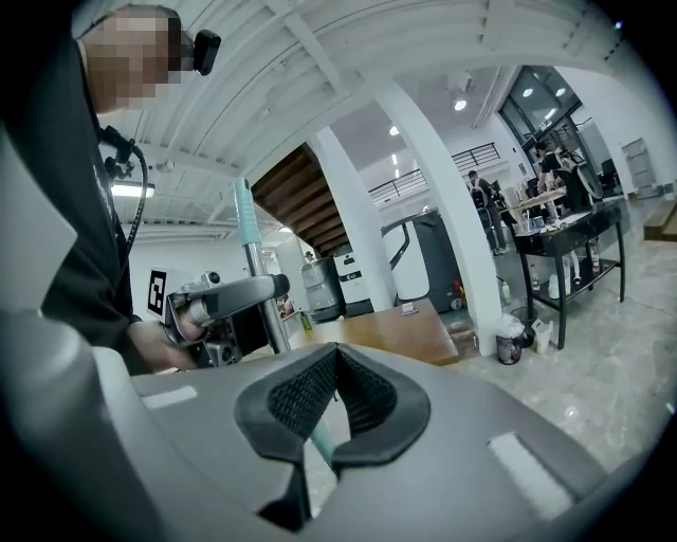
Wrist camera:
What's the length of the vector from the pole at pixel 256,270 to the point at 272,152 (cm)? 202
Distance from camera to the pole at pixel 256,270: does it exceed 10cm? Yes.
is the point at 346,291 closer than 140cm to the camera No.
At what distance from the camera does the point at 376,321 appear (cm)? 90
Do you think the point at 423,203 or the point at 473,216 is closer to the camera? point at 473,216
